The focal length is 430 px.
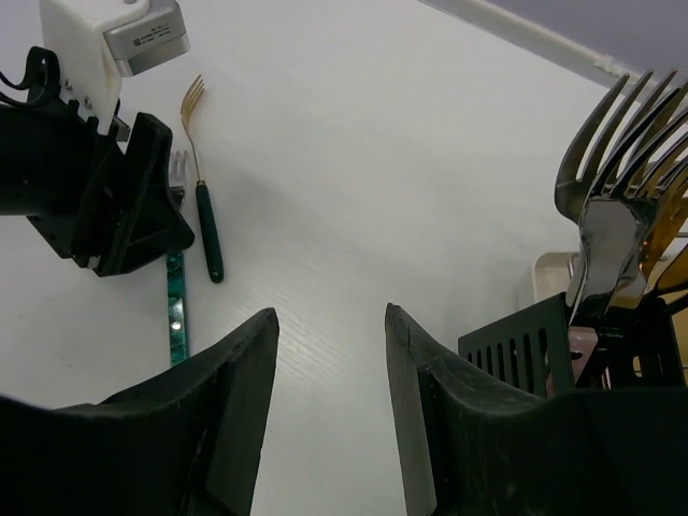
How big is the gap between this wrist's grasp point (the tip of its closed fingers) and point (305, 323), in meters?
0.176

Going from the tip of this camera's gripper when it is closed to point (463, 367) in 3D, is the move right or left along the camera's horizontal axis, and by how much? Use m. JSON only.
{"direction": "right", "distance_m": 0.030}

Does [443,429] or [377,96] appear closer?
[443,429]

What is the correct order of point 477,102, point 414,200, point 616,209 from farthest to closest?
point 477,102 > point 414,200 > point 616,209

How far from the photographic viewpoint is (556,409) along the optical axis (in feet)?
0.119

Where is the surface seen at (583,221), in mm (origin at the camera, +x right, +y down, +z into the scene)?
(83, -14, 147)

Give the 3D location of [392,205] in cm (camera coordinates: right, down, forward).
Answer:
(3.9, -4.6, 35.3)

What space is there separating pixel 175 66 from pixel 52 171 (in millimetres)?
227

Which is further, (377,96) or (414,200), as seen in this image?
(377,96)

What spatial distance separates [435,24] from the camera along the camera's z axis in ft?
1.378

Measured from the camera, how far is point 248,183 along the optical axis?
359 mm

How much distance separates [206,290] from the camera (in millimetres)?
328

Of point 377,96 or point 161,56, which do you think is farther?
point 377,96

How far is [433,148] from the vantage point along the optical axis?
0.372 meters

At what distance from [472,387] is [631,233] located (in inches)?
4.39

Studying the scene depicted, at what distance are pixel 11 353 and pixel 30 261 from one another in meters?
0.072

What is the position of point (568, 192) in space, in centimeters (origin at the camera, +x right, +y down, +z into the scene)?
(7.9, -2.4, 14.9)

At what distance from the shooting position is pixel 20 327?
0.317m

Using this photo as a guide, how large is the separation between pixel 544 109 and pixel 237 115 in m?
0.281

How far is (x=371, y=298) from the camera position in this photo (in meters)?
0.328

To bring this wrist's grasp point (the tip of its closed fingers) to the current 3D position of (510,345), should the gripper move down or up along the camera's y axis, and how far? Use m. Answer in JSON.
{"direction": "down", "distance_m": 0.023}

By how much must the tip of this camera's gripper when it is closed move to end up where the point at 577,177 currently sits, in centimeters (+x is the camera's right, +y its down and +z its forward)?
(8.8, -4.9, 0.1)

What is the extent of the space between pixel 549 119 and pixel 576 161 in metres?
0.276

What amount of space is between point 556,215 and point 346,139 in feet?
0.622

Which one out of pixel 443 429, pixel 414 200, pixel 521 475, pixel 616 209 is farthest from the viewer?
pixel 414 200

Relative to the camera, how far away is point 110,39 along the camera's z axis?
20.0 cm

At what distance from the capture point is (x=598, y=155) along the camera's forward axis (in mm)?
140
